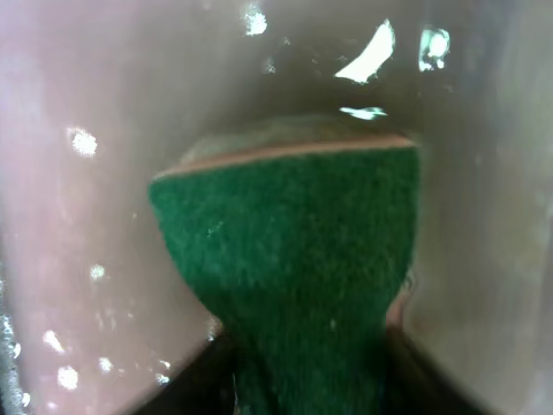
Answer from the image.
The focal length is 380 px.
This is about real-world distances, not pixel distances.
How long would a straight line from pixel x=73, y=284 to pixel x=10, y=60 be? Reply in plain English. Measured in 3D, the distance from pixel x=73, y=284 to pixel x=10, y=60 is 6.0 cm.
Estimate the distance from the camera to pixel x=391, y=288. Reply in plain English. The photo places pixel x=391, y=288 at a depth of 7.5 cm.
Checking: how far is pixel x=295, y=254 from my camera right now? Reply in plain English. The z-distance from the camera to pixel x=295, y=254 is 7.4 cm.
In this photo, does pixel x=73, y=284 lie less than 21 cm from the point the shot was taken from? yes
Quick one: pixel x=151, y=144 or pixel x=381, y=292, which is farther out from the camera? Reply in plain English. Of pixel x=381, y=292 and pixel x=151, y=144, the more remote from the camera is pixel x=151, y=144.
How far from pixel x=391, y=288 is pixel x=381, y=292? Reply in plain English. The actual distance between pixel x=381, y=292 and pixel x=391, y=288 is close to 0.2 cm.
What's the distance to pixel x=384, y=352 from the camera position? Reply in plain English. The distance between the lens and pixel x=384, y=352 is 7.7 cm.
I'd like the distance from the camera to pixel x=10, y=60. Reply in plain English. Relative to the camera, pixel x=10, y=60 sits at a depth of 9.8 cm.
